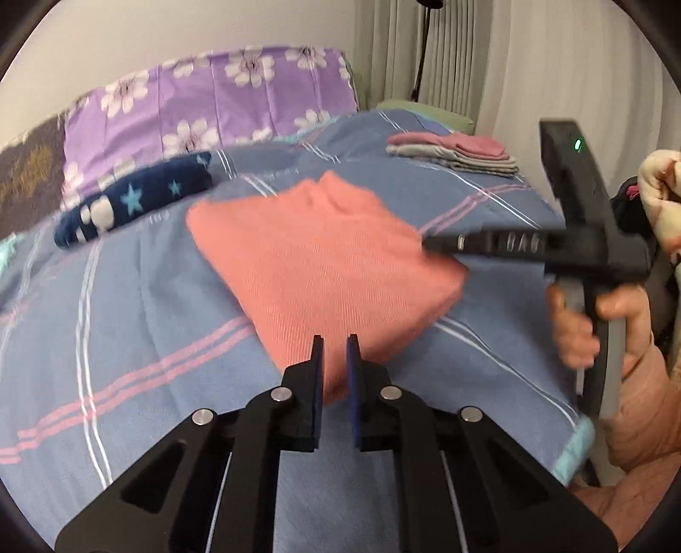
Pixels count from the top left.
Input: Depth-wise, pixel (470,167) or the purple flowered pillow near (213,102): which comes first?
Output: pixel (470,167)
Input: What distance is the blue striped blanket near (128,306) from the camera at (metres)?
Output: 0.209 m
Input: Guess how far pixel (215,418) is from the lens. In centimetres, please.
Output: 6.5 cm
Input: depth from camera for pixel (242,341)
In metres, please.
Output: 0.189 m
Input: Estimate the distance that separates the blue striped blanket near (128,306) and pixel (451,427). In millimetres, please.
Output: 295 mm
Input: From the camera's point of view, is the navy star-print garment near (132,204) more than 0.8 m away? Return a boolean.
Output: false
